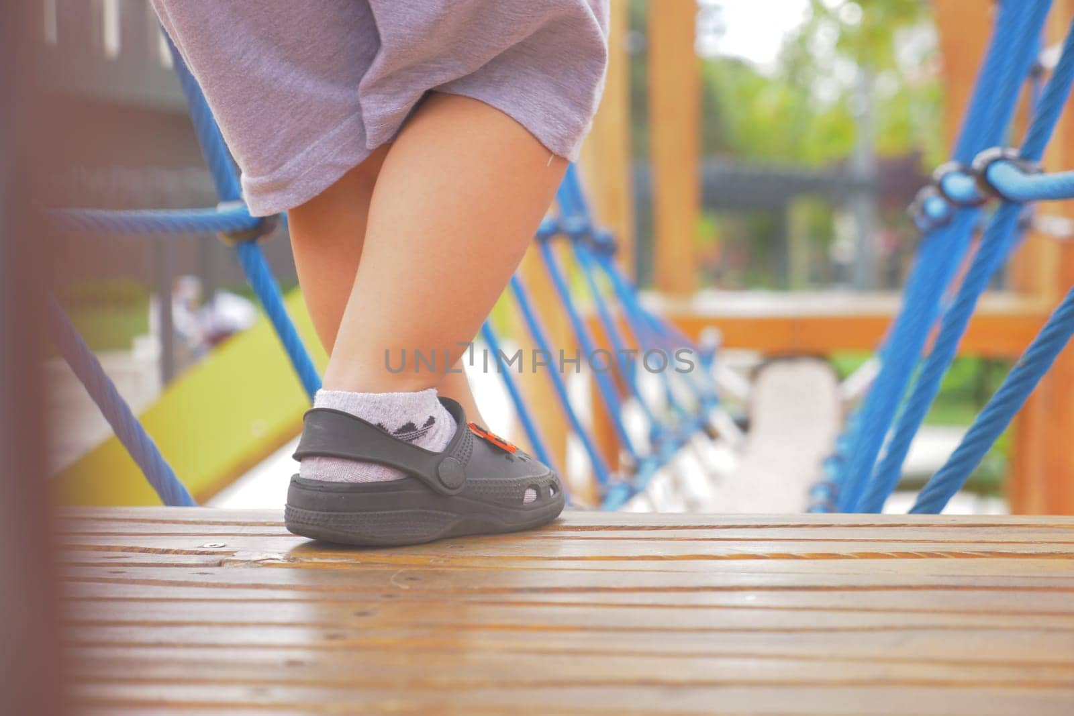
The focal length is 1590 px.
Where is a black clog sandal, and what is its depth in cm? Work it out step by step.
Location: (425, 492)
Opposite edges: (293, 481), (561, 490)
Span in the image = √((561 - 293)² + (490 - 481)²) = 268 px
True span ≈ 15.7 cm
Depth = focal length · true span / span in the image = 1590 · 15.7 / 268 = 93.1 cm
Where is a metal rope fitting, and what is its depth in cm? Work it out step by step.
Location: (999, 157)
Opposite edges: (973, 175), (1039, 162)
Span in the image = √((1039 - 973)² + (175 - 162)²) = 67 px
True span ≈ 4.8 cm
Depth = focal length · true span / span in the image = 1590 · 4.8 / 67 = 113.9 cm
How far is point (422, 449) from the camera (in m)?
0.932
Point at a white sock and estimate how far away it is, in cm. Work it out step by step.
Location: (393, 421)
Opposite edges: (299, 466), (444, 407)
Span in the image = √((444 - 299)² + (466 - 407)²) = 157 px
True span ≈ 9.1 cm
Depth = focal length · true span / span in the image = 1590 · 9.1 / 157 = 92.2 cm
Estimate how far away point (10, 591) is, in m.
0.633
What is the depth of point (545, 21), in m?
0.919
